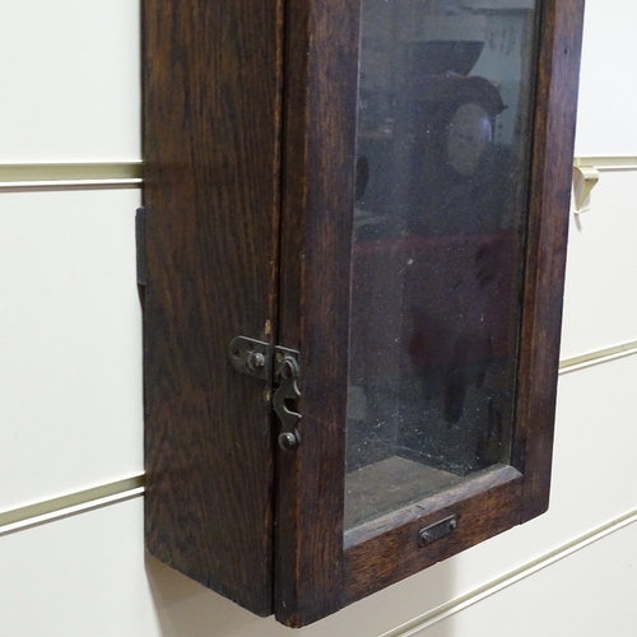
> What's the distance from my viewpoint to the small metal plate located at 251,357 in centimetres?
72.7
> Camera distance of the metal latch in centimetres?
71.7
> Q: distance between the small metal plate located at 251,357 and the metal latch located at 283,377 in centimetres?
2.1
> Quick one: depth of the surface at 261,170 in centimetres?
71.1
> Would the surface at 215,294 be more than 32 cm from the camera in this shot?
yep
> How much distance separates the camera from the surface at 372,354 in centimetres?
79.6
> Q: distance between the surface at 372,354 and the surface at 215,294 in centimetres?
9.9
